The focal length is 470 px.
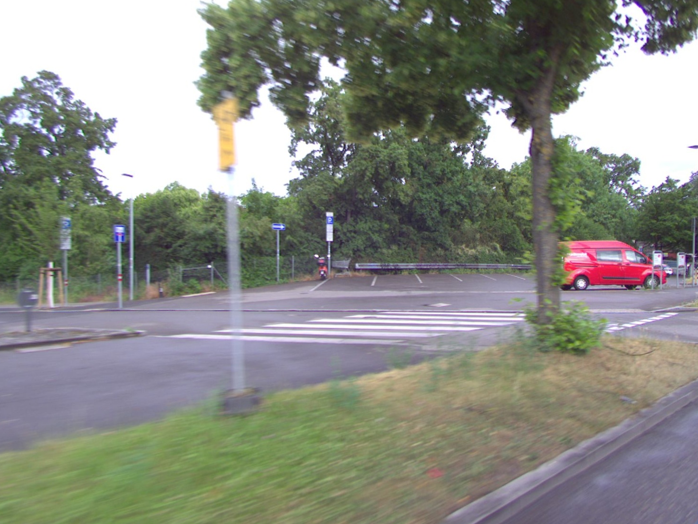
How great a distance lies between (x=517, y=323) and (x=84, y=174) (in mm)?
34196

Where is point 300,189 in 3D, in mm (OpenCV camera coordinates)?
(-2989, -4281, 29176)

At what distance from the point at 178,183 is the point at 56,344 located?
72186 mm

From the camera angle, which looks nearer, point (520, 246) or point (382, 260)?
point (382, 260)

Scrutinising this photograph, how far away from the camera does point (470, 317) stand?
12426 millimetres

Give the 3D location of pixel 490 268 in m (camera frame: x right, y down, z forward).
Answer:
(10.92, 0.48, 36.15)

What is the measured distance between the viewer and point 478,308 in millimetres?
13952

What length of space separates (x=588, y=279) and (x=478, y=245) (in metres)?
15.5

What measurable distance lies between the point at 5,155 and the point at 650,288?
44.5 meters

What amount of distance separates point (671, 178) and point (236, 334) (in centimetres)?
6667

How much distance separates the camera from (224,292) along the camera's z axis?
21.8 metres

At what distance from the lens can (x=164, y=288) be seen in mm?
22960

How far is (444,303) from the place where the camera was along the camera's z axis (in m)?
15.5

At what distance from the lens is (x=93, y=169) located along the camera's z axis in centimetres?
3673

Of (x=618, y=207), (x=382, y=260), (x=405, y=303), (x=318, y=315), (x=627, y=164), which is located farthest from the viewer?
(x=627, y=164)

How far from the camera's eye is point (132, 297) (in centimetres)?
2330

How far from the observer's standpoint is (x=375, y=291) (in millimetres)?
19173

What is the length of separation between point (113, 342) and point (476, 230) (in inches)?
1431

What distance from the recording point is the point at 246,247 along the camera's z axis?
29.0 m

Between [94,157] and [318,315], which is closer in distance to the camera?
[318,315]

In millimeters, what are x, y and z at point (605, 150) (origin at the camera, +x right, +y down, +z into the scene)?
(38693, -16169, 69767)

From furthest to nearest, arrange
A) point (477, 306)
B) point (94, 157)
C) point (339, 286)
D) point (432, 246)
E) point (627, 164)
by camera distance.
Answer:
point (627, 164) > point (94, 157) > point (432, 246) > point (339, 286) > point (477, 306)

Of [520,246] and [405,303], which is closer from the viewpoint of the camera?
[405,303]
